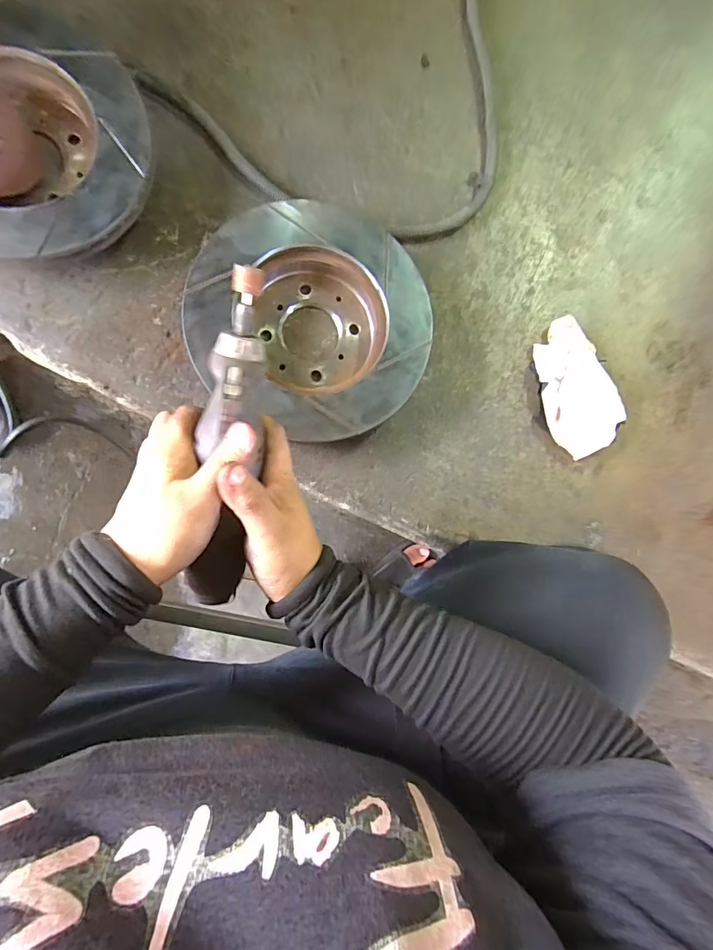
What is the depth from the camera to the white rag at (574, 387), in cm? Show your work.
Edge pixels: (549, 326), (609, 446)
Physical size across the line of sight: about 16.2 cm
Size in pixels = sqrt((609 - 549)^2 + (446 - 326)^2) = 134 px
Focal length: about 450 px
Distance = focal length * physical size / size in pixels = 450 * 16.2 / 134 = 54.4 cm
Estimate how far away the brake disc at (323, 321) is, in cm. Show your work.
Edge pixels: (181, 324), (434, 324)
Physical size across the line of sight: about 27.7 cm
Size in pixels = 434 - 181 = 253 px
Distance = focal length * physical size / size in pixels = 450 * 27.7 / 253 = 49.3 cm
